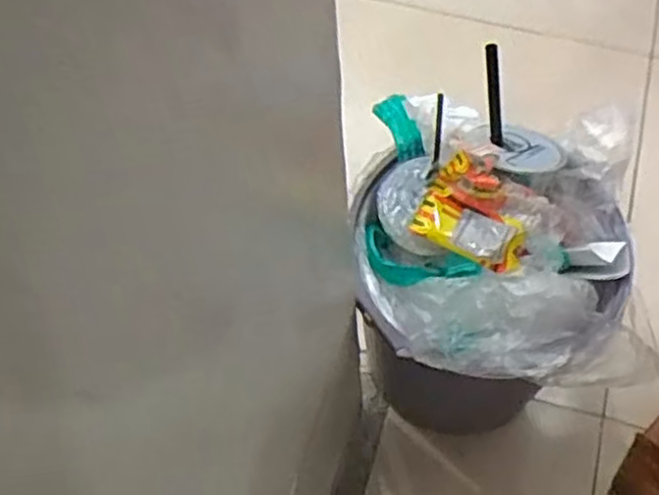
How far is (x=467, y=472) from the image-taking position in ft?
2.751

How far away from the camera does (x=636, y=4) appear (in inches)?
46.39

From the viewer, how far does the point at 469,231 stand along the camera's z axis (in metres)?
0.642

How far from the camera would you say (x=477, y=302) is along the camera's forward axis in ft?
1.961

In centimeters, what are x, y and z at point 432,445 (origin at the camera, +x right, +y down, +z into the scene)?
(12.2, 23.3, 85.1)

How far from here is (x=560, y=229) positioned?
2.056 feet

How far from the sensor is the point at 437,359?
0.574m

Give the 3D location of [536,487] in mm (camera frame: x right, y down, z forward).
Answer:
(240, 278, 830)

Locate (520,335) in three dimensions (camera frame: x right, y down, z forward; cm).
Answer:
(14.8, 6.8, 55.4)

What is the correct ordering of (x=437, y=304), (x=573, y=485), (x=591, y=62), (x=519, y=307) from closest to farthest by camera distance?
(x=519, y=307) → (x=437, y=304) → (x=573, y=485) → (x=591, y=62)

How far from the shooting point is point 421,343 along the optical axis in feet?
1.942

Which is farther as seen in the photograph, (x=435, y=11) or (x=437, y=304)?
(x=435, y=11)

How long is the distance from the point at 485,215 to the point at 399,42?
1.922ft

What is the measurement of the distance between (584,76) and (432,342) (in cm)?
73.6

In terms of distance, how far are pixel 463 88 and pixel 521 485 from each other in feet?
2.092

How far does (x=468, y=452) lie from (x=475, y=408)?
0.051m

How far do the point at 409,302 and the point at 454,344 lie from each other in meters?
0.100

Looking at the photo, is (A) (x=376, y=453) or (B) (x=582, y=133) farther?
(A) (x=376, y=453)

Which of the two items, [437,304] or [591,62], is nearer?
[437,304]

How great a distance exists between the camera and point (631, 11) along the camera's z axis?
1166 mm

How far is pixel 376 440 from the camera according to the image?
86.3 cm

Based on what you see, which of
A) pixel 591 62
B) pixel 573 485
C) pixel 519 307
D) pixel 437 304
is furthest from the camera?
pixel 591 62

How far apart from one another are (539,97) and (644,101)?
16.9cm
